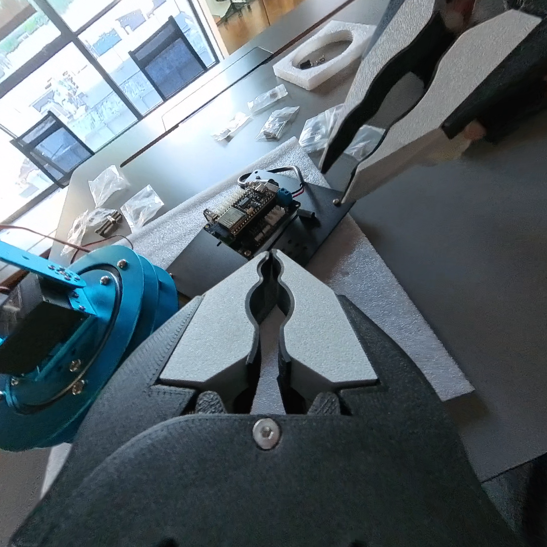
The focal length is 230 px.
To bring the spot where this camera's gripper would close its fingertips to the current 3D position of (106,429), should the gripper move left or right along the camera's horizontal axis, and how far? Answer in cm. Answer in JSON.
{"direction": "left", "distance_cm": 3.9}

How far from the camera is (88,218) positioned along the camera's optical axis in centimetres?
38.7

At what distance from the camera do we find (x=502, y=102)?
116mm

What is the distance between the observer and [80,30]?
2.222 metres

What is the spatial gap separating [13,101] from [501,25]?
398.9cm

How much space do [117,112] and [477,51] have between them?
3.798 m

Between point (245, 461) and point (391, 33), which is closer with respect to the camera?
point (245, 461)

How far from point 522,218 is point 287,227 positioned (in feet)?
0.518

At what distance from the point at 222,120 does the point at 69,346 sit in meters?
0.395

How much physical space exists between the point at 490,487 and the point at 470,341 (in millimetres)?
66

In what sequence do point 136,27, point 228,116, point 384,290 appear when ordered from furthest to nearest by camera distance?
point 136,27, point 228,116, point 384,290

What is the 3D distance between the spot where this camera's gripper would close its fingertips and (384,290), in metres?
0.080

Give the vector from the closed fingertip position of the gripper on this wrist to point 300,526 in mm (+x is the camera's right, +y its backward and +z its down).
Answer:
(5, 114, 57)

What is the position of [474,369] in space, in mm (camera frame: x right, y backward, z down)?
(107, -122, 51)

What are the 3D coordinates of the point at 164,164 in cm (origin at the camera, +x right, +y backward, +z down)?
(-18.5, -39.0, -18.5)

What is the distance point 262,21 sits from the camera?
219.4 cm

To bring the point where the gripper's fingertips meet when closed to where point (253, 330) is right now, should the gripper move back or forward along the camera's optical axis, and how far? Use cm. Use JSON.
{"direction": "back", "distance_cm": 7.3}

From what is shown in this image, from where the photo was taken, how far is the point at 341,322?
3.27 inches

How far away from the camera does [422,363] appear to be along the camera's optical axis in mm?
129

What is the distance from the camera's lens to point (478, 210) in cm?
16.0

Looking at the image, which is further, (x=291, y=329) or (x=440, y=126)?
(x=440, y=126)

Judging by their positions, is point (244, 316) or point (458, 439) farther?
point (244, 316)

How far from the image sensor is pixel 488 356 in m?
0.123

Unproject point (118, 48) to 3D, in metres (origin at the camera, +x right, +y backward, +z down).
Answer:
(-1.624, -2.412, -2.370)

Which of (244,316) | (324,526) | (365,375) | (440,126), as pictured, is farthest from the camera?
(440,126)

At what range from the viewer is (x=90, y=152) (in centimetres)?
197.2

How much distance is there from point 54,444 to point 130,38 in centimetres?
368.6
